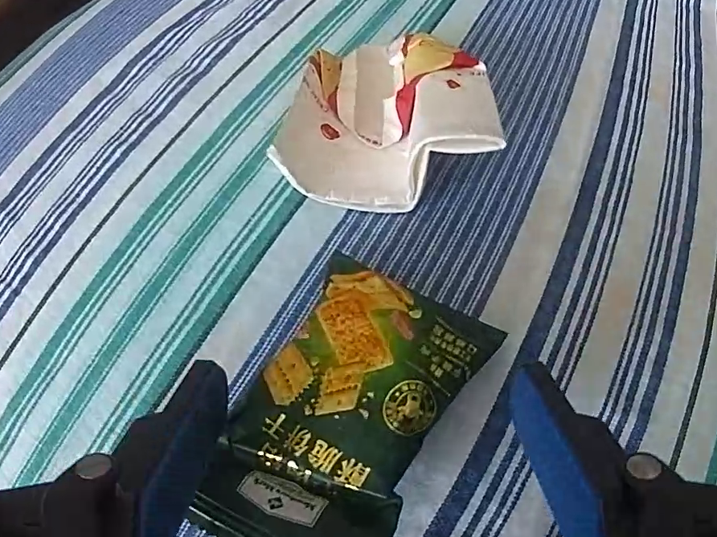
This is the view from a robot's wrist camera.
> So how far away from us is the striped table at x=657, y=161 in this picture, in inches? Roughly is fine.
That's 6 in.
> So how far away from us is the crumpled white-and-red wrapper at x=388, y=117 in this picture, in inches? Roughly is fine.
That's 6 in.
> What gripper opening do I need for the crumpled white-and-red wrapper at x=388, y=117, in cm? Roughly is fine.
Looks like 7 cm.
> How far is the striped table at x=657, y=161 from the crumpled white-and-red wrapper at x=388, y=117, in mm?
Somewhere around 104 mm.
